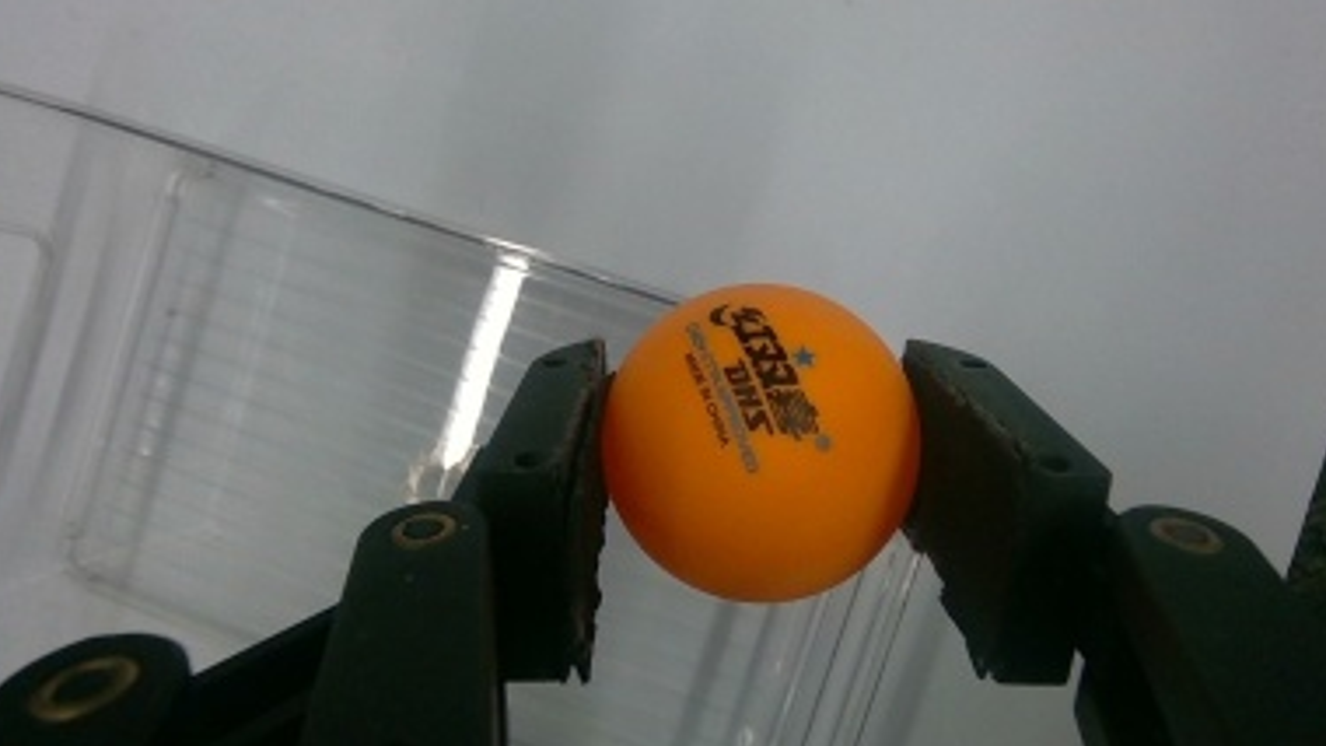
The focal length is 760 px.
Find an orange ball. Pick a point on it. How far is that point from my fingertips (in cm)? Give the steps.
Where the fingertips would meet: at (754, 404), depth ~ 11.4 cm
Orange ball: at (757, 429), depth ~ 6.9 cm
Ahead = object depth - fingertip depth = 6.9 - 11.4 = -4.5 cm
Right of the fingertips ~ -0.3 cm
Down from the fingertips ~ -0.1 cm
Total distance = sqrt(ahead**2 + right**2 + down**2) = sqrt((-4.5)**2 + (-0.3)**2 + (-0.1)**2) = 4.5 cm
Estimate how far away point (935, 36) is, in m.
0.232
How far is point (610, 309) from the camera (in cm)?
24.5
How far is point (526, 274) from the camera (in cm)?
24.8
